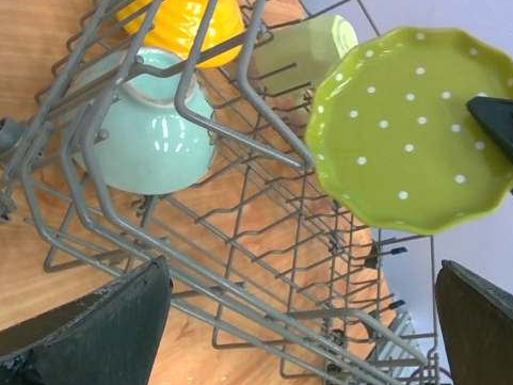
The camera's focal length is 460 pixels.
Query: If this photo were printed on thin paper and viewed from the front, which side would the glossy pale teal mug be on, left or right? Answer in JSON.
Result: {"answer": "left"}
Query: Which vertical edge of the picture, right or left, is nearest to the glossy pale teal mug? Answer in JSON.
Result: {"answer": "left"}
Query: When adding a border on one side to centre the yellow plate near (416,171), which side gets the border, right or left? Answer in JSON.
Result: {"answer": "right"}
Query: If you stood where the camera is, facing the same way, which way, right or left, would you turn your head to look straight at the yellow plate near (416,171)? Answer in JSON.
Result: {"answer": "right"}
